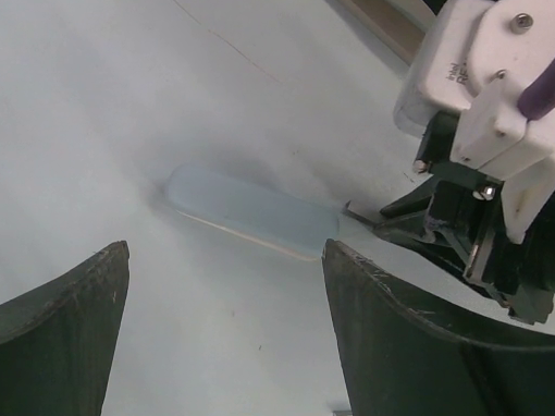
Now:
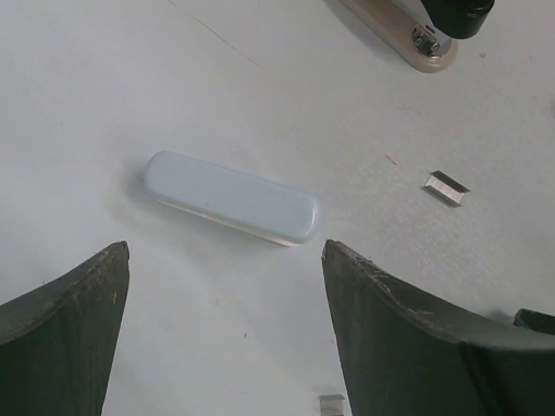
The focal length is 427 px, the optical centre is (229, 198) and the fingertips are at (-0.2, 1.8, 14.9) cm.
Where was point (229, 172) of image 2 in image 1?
[248, 186]
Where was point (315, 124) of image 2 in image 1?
[333, 140]
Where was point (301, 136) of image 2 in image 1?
[320, 152]
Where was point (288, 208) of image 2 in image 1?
[304, 221]
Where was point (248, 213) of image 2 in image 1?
[265, 226]
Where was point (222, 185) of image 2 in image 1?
[241, 199]
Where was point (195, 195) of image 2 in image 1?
[215, 208]
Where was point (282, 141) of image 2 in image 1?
[300, 156]
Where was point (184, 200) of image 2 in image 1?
[204, 213]
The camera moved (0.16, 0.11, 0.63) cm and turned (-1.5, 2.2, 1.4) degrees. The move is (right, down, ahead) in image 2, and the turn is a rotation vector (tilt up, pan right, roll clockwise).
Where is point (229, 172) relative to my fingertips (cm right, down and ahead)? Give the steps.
Same point in image 1: (248, 186)
Lens distortion: small
Without the rotation = (248, 186) rotated by (1.5, -2.2, -1.4) degrees = (231, 175)
Parallax in y = 175 - 172 = 3 px, too small to triangulate
Depth ~ 23.9 cm
Right of the camera = (x - centre x) * depth / focal length = (229 - 229) * 23.9 / 427 = 0.0 cm
Down from the camera = (y - centre y) * depth / focal length = (172 - 198) * 23.9 / 427 = -1.5 cm
Offset = (right, down, depth) - fingertips = (0.0, -1.5, 23.9) - (-0.2, 1.8, 14.9) = (0.2, -3.3, 9.0) cm
Between the fingers? no
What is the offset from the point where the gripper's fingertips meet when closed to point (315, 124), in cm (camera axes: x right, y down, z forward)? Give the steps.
Same point in image 1: (333, 140)
Lens distortion: small
Without the rotation = (333, 140) rotated by (1.5, -2.2, -1.4) degrees = (315, 127)
Parallax in y = 127 - 124 = 3 px, too small to triangulate
Depth ~ 29.1 cm
Right of the camera = (x - centre x) * depth / focal length = (315 - 229) * 29.1 / 427 = 5.9 cm
Down from the camera = (y - centre y) * depth / focal length = (124 - 198) * 29.1 / 427 = -5.0 cm
Offset = (right, down, depth) - fingertips = (5.9, -5.0, 29.1) - (-0.2, 1.8, 14.9) = (6.1, -6.8, 14.2) cm
Between the fingers? no
